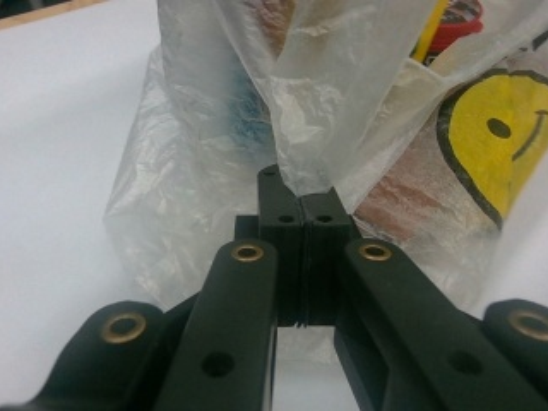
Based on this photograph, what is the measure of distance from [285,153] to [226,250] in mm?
42

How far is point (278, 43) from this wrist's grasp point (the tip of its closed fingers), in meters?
0.06

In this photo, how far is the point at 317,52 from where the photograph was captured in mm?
109

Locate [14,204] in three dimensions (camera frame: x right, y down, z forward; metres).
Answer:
(-0.148, 0.000, 0.205)

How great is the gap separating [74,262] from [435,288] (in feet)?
0.58

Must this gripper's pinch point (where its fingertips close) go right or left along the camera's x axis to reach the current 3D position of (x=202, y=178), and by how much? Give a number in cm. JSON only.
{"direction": "left", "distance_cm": 3.9}

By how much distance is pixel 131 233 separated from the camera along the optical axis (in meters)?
0.17

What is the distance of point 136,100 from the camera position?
0.27 meters

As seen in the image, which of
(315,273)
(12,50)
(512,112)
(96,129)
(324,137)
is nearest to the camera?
(315,273)

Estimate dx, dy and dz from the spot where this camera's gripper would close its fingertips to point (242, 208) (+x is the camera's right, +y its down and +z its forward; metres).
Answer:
(-0.021, -0.005, 0.052)

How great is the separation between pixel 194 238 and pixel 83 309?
0.205 ft

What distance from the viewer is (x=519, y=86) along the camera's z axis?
7.61 inches

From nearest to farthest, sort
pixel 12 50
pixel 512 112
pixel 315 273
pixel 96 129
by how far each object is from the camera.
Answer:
pixel 315 273 < pixel 512 112 < pixel 96 129 < pixel 12 50

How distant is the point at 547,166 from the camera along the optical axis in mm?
255

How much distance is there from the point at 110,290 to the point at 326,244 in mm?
133

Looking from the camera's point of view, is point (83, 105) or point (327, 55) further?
point (83, 105)

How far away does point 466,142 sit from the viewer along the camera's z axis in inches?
6.30

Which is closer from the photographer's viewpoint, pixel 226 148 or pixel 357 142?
pixel 357 142

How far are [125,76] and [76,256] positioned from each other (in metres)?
0.16

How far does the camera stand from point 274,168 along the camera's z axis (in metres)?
0.13

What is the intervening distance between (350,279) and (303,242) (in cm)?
1.8

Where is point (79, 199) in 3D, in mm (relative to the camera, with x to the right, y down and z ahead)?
(-113, -3, 210)

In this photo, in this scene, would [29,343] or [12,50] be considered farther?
[12,50]

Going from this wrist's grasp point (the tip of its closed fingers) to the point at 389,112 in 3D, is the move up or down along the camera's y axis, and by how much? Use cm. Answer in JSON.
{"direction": "up", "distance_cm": 3.7}

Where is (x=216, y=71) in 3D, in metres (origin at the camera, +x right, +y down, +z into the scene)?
(-0.022, -0.052, 0.143)

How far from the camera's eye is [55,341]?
0.530ft

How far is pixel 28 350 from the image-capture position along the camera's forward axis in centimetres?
15.8
